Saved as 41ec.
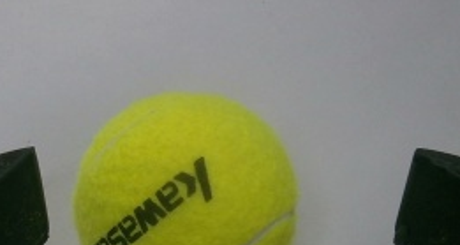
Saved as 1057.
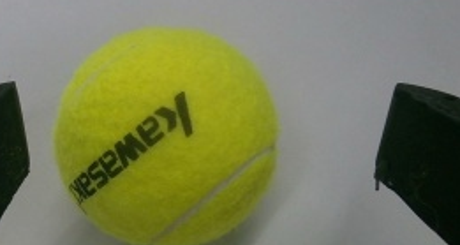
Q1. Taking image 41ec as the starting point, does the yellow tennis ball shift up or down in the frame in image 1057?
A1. up

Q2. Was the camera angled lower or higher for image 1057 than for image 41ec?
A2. lower

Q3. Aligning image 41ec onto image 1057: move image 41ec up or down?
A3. up

